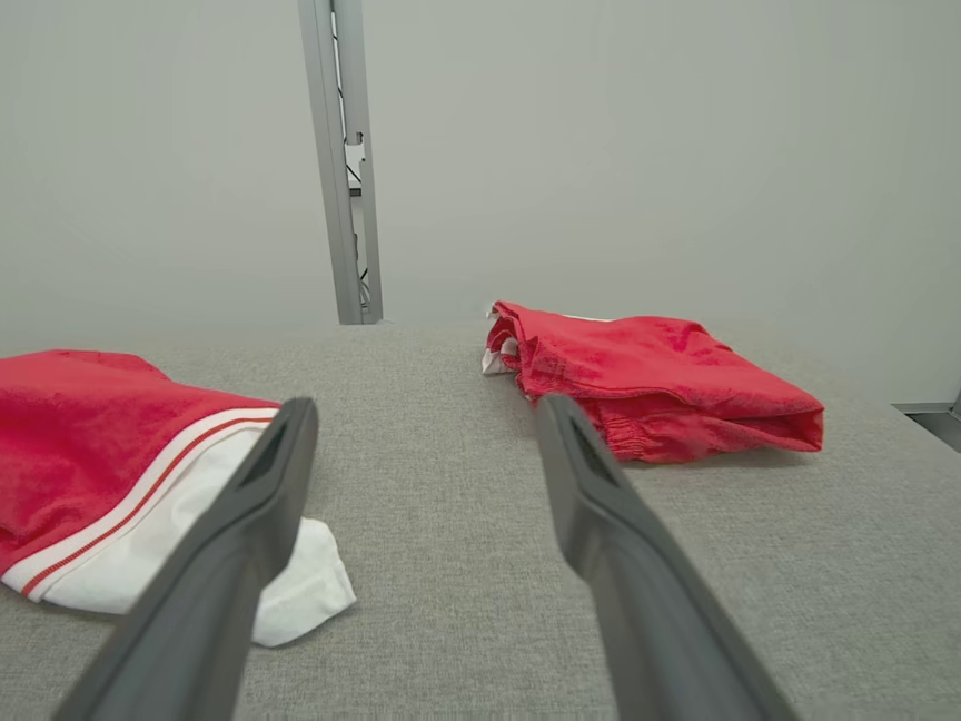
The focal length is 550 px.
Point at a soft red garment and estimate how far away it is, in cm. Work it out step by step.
Position in the image: (680, 402)
Edge pixels: (517, 376), (822, 406)
Size in pixels = sqrt((822 - 517)^2 + (406 - 376)^2) = 306 px
Real size ≈ 16.4 cm
Depth = focal length * real size / size in pixels = 550 * 16.4 / 306 = 29.5 cm
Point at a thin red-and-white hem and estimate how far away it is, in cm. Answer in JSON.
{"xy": [42, 569], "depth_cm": 22.1}
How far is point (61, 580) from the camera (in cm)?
21.9
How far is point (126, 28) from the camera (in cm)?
65.8
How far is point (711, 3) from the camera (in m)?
0.65
